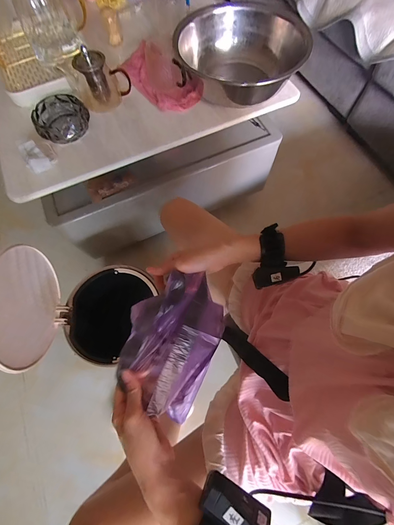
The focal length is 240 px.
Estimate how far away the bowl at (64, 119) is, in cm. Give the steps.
Edge pixels: (30, 118), (90, 118)
Actual span ≈ 14.3 cm
Span in the image = 90 - 30 = 60 px
Depth = focal length × actual span / span in the image = 240 × 14.3 / 60 = 57.2 cm
